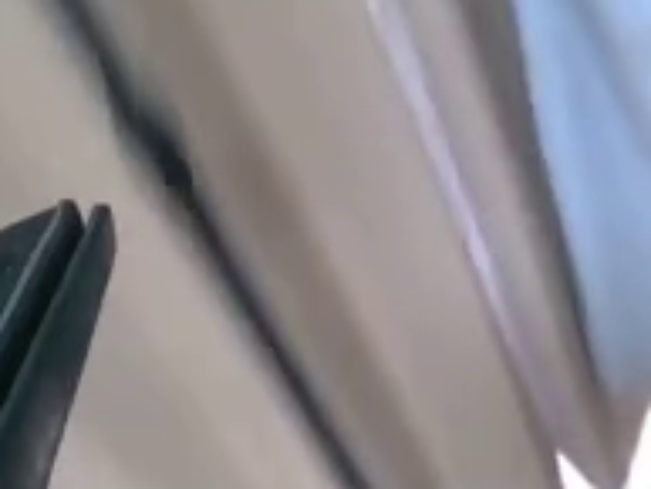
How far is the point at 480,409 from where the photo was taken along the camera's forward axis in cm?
116.3

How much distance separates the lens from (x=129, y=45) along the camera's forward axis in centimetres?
84.9

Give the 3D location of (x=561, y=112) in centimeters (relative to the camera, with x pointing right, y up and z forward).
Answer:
(19.2, 10.8, 89.9)

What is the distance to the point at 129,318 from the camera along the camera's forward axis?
1.03 meters

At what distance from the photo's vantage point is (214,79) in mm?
914

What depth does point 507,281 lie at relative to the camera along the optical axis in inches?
40.04

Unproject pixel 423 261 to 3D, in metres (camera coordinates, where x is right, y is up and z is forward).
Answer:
(0.090, -0.014, 1.016)

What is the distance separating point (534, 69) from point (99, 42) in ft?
1.25

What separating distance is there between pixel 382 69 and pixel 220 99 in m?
0.14

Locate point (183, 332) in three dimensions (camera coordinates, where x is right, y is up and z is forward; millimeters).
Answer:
(-127, -79, 1025)

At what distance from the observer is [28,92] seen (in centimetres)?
85.6

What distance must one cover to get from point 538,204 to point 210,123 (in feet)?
0.94

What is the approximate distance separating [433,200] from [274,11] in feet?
0.70

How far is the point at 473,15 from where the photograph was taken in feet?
2.75

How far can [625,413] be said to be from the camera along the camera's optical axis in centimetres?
115.0

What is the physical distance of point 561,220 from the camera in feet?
3.21
